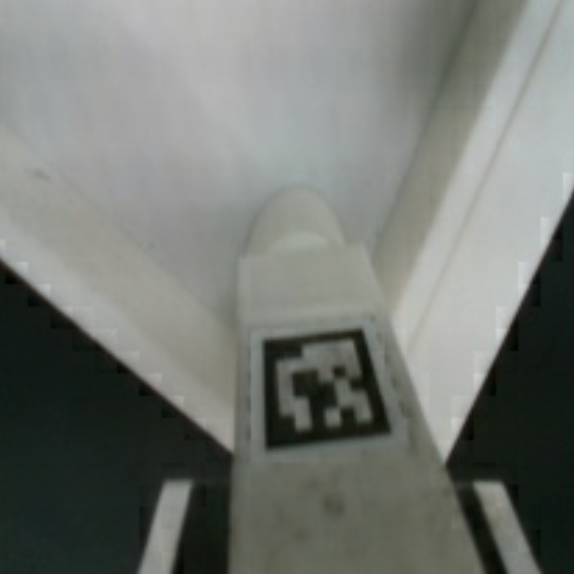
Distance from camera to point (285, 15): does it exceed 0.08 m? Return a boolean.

True

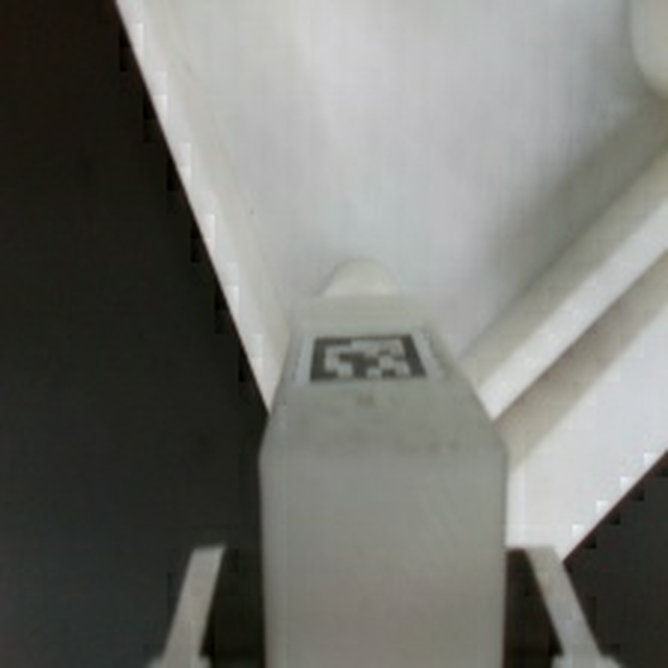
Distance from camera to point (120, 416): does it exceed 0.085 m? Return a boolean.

True

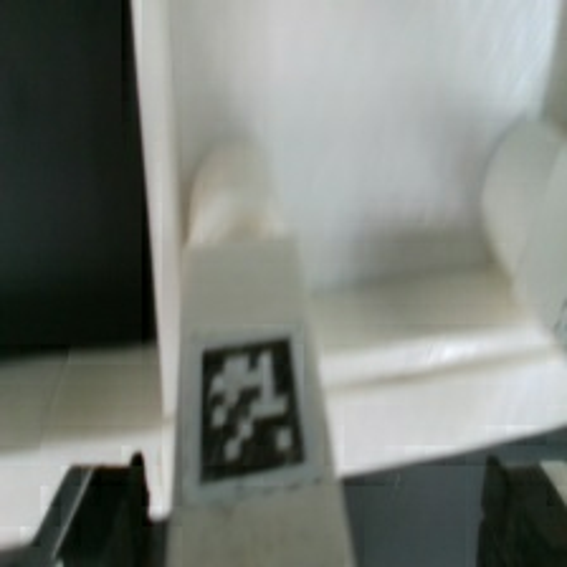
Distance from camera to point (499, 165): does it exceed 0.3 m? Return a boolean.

False

